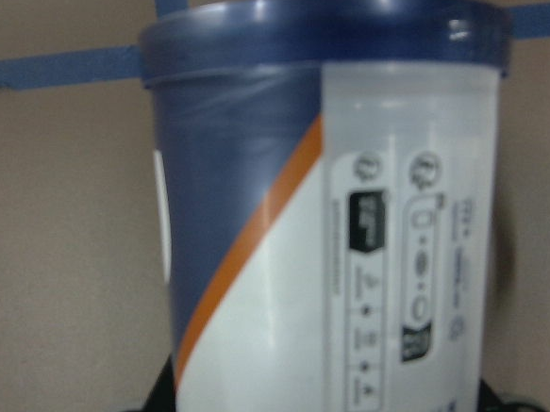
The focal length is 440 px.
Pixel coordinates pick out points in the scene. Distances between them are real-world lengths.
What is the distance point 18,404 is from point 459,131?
0.576ft

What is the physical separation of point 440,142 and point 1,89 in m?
0.136

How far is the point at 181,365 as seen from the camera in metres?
0.092

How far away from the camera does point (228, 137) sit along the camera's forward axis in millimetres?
74

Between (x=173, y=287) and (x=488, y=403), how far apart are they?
8.5cm

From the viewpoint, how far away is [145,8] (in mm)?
133

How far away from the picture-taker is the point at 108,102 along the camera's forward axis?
139 millimetres

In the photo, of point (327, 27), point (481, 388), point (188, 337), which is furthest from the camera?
point (481, 388)

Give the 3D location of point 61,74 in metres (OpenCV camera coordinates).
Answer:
(-0.068, -0.042, 0.138)

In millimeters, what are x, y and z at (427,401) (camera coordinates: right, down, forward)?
(29, 38, 84)

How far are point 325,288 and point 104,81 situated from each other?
104mm

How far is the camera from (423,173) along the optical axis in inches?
2.95

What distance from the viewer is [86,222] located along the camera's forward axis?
0.147m

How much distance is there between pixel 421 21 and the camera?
71 mm

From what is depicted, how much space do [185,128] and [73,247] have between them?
9.3 centimetres

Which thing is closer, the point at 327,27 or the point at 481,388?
the point at 327,27

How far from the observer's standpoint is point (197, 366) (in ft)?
0.285

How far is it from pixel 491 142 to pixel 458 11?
2.9cm

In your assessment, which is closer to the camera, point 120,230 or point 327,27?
point 327,27

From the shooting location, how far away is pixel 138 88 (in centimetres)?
13.8

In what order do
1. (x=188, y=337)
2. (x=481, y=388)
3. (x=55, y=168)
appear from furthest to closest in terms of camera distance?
1. (x=55, y=168)
2. (x=481, y=388)
3. (x=188, y=337)

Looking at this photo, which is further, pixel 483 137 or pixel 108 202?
pixel 108 202

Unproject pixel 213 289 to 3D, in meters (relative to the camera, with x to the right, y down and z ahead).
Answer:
(-0.011, 0.015, 0.081)
